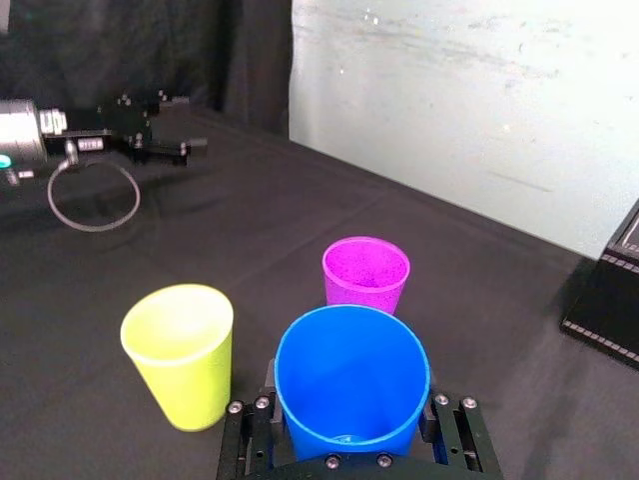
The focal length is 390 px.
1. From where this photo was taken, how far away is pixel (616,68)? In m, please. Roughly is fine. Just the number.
0.56
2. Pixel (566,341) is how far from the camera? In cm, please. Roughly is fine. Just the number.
34
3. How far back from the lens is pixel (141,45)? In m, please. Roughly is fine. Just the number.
0.76
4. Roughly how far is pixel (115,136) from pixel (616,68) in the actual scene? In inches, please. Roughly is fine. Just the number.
26
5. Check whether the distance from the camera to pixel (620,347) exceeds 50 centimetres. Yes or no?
no
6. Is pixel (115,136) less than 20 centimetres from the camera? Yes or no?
no
